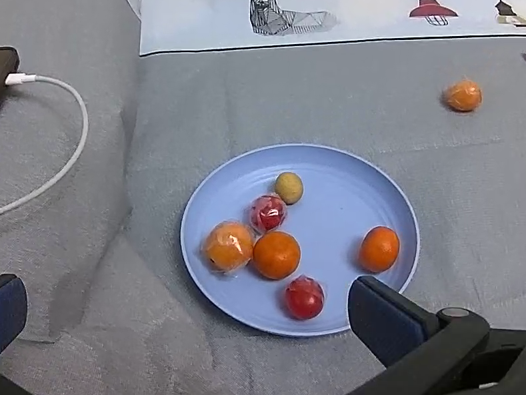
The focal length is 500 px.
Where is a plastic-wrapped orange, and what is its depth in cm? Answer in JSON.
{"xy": [229, 245], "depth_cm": 38.0}
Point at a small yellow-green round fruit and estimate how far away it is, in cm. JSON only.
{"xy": [289, 187], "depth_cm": 43.3}
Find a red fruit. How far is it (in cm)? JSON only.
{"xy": [303, 296], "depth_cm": 35.0}
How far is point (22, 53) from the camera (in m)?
0.404
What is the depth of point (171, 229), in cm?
43.5
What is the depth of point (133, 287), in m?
0.370
